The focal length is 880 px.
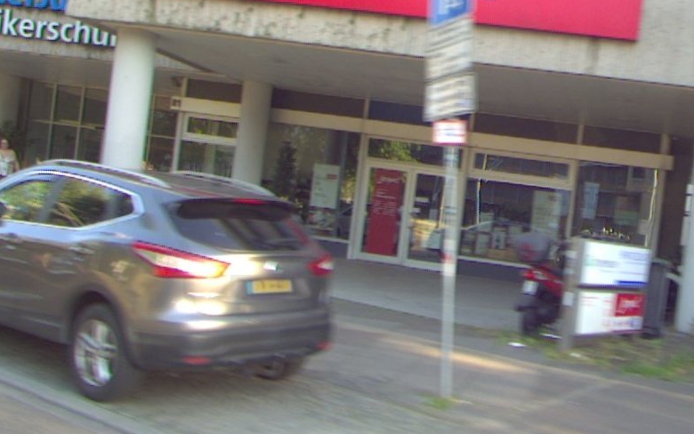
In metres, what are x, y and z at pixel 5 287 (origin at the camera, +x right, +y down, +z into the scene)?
(-2.53, 0.53, 7.29)

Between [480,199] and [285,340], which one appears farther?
[480,199]

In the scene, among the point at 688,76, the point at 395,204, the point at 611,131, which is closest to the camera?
the point at 688,76

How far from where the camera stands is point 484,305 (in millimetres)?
13605

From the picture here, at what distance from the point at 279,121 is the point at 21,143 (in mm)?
10588

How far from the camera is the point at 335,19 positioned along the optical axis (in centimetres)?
1356

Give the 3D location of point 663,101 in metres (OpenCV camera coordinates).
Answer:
(5.07, -1.80, 13.52)

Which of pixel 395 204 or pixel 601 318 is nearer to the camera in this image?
pixel 601 318

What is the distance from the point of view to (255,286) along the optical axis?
6526 mm

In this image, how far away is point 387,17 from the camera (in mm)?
13256

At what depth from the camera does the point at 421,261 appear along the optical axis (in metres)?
19.3

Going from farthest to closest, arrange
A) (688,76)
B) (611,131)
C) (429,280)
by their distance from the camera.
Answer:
(611,131)
(429,280)
(688,76)

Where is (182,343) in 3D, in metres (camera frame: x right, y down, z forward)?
(-1.06, 0.81, 6.14)

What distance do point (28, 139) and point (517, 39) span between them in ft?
63.1

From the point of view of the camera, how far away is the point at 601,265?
9753 millimetres

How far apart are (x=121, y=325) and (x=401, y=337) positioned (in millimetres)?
4120

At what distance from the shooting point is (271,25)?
544 inches

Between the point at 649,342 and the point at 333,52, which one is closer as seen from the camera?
the point at 649,342

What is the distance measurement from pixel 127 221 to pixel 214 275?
0.76 metres

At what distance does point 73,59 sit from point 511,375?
14.8 metres

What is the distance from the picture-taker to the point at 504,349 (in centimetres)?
958

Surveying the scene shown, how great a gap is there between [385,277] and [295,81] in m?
4.52

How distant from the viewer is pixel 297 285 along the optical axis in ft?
22.1
